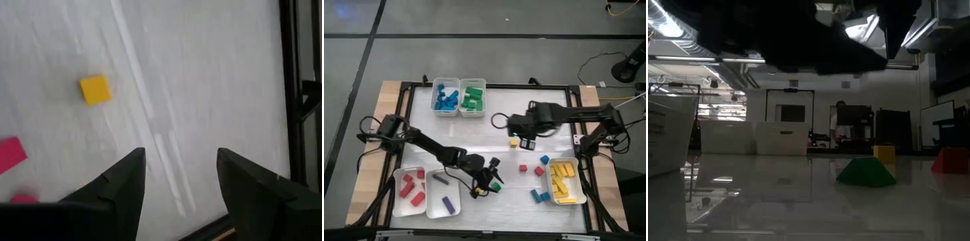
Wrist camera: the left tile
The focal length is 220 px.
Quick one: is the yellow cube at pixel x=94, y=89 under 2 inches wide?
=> Yep.
